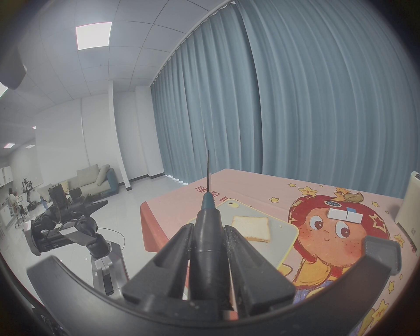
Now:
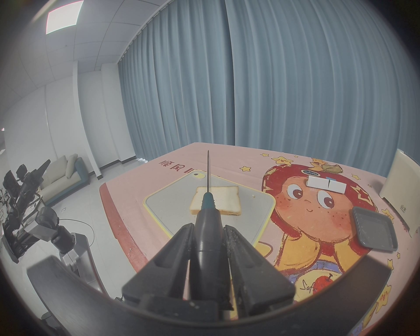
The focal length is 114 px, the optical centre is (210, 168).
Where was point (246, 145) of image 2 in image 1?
[273, 172]
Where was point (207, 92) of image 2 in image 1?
[235, 118]
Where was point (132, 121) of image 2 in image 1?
[163, 140]
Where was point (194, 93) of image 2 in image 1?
[223, 119]
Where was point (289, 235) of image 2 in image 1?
[307, 259]
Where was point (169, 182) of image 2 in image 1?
hidden
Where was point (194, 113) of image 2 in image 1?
[223, 138]
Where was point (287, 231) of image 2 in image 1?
[306, 257]
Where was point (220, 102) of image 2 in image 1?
[248, 129]
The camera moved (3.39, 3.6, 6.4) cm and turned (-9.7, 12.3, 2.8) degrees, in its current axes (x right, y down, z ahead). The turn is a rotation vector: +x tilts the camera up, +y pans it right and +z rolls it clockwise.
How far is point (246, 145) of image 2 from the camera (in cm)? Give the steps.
Same point in image 1: (273, 172)
Lens distortion: too large to triangulate
Estimated depth ≈ 106.1 cm
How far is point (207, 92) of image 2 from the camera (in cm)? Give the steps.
Same point in image 1: (235, 118)
Lens distortion: too large to triangulate
Estimated depth ≈ 104.8 cm
